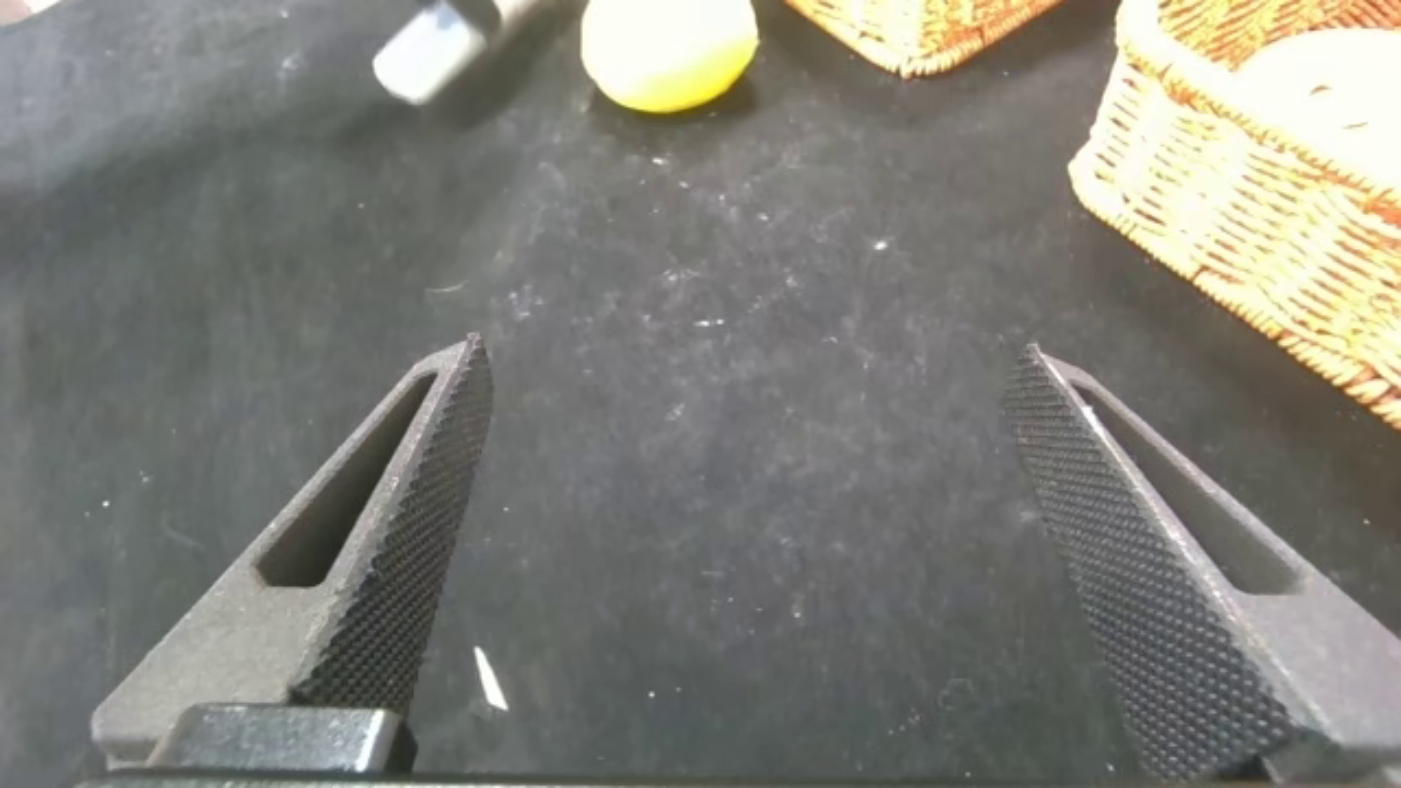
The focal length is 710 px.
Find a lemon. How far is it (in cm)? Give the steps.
Pixel: (668, 47)
Edge pixels: (583, 56), (751, 56)
Span in pixels = 751 - 583 = 168 px
Real span ~ 8.0 cm
Distance from the camera = focal length * real span / span in pixels = 710 * 8.0 / 168 = 33.8 cm
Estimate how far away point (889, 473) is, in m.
0.235
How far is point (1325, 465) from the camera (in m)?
0.208
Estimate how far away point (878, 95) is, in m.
0.329
